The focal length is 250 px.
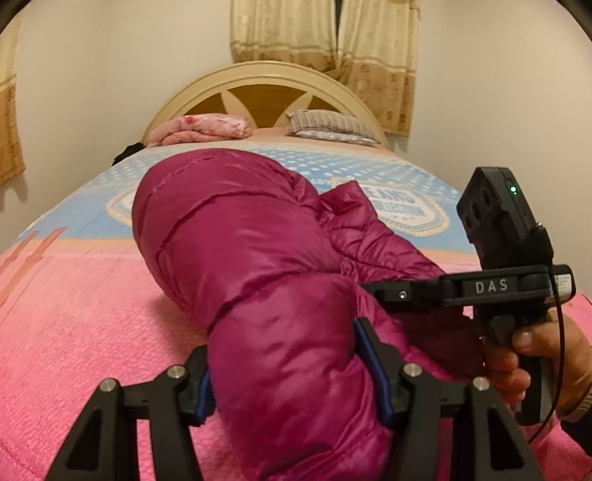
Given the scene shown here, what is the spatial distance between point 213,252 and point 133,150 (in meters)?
1.88

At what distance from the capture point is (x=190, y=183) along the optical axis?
13.1cm

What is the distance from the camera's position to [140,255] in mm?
342

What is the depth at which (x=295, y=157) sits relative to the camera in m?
0.93

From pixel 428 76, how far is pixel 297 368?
234.8 cm

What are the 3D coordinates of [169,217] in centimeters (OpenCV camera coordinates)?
(-7.2, -1.4, 12.9)

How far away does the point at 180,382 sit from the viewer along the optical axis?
71mm

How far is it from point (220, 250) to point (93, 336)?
245mm

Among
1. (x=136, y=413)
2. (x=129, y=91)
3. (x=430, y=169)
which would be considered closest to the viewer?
(x=136, y=413)

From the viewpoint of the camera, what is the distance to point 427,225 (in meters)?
0.53

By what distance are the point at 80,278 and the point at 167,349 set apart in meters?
0.22

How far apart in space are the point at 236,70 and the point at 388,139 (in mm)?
1313

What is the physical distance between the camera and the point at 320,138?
4.785ft

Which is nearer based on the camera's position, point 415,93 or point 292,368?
point 292,368

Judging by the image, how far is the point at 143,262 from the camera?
0.33m

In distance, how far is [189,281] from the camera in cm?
11.3

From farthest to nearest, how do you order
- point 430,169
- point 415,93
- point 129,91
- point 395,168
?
1. point 430,169
2. point 415,93
3. point 129,91
4. point 395,168

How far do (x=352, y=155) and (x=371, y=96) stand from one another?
92.8 centimetres

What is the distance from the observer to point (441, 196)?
0.77 meters

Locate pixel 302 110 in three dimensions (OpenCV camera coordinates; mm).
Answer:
(46, -924, 1584)

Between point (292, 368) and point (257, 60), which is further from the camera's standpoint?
point (257, 60)

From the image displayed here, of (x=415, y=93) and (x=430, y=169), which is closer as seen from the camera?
(x=415, y=93)

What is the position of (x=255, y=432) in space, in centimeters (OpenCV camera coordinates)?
(-1.5, 7.1, 7.1)
